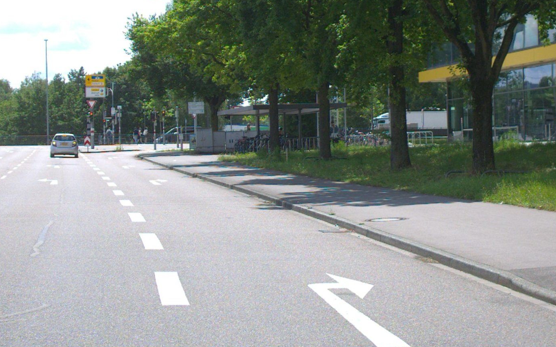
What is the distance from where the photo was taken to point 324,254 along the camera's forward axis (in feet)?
59.2

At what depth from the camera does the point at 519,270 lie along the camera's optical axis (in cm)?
1495

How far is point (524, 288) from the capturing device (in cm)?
1384

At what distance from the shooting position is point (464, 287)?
46.9ft

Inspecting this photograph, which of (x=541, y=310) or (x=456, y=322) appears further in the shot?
(x=541, y=310)

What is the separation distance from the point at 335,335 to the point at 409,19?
95.6 feet

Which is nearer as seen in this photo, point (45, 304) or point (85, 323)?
point (85, 323)

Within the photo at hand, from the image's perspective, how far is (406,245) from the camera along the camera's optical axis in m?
19.3

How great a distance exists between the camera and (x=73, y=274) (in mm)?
14870

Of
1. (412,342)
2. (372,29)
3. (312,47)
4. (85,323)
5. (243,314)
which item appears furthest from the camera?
(312,47)

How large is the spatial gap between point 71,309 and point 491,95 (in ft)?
82.3

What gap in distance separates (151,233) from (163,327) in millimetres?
10358

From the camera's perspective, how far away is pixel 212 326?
436 inches

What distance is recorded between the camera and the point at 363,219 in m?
23.8

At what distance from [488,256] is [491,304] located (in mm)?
3619

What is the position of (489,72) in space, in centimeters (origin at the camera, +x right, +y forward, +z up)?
(548, 3583, 260)

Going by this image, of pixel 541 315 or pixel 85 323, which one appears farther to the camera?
pixel 541 315

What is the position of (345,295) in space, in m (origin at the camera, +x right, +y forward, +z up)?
(0.65, 13.39, -1.18)

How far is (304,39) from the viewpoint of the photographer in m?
46.5

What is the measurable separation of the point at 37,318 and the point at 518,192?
15.9 metres

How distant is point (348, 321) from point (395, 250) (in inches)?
298

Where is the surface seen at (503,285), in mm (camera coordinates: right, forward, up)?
(2352, 14482, -1160)

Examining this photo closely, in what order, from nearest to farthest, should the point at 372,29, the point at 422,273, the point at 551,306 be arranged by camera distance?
1. the point at 551,306
2. the point at 422,273
3. the point at 372,29
